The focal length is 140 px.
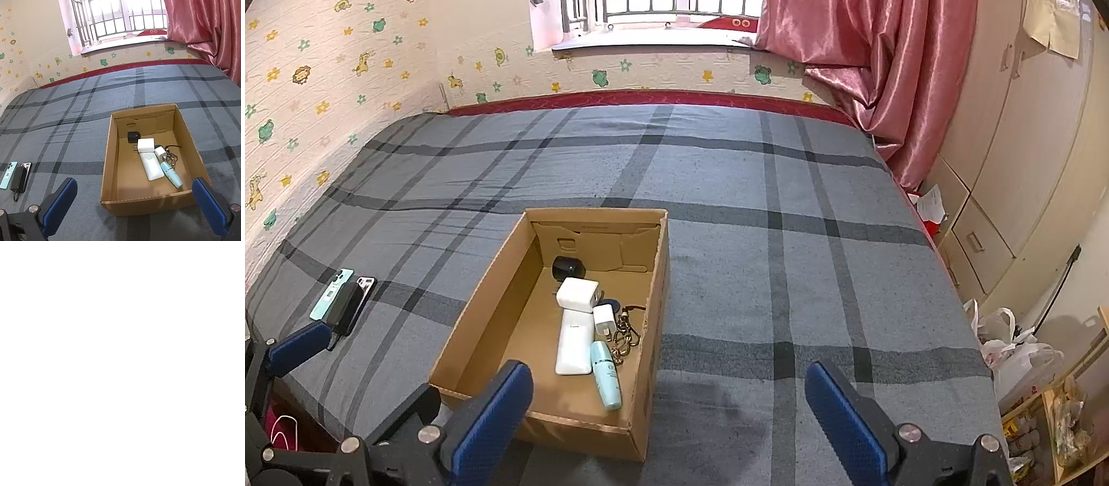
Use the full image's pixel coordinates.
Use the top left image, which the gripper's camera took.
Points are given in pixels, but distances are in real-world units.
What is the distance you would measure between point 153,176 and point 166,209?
0.101 m

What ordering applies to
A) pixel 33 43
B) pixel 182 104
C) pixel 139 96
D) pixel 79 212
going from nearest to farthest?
pixel 79 212
pixel 182 104
pixel 139 96
pixel 33 43

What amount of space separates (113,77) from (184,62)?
77.2 centimetres

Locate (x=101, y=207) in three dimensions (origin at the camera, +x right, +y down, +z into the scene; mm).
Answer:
(-55, 229, 315)

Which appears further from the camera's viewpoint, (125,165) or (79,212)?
(125,165)

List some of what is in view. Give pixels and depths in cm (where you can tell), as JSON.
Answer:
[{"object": "large white adapter", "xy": [146, 144], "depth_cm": 40.6}, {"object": "white power bank", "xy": [151, 166], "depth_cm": 36.5}, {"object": "black power bank", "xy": [19, 178], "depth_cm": 41.2}, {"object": "small white plug", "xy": [161, 152], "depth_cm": 39.0}, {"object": "grey plaid bed", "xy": [68, 123], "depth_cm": 68.2}, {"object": "teal phone", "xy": [7, 175]}]

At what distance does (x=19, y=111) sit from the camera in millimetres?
965

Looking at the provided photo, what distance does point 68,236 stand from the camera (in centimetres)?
25.5

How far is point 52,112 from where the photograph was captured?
0.831m

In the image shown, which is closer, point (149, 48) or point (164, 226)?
point (164, 226)

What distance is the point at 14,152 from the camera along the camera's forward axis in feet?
1.986

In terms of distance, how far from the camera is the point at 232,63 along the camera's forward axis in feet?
3.282

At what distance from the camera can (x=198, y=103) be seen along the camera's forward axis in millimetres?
585

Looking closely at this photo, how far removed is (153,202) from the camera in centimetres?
22.5

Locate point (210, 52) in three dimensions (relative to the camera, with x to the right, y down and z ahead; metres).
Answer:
(0.863, -0.725, 1.043)

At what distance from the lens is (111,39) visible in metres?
1.743

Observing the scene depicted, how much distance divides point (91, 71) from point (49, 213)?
1.536 metres

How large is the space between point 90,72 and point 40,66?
2.244 ft
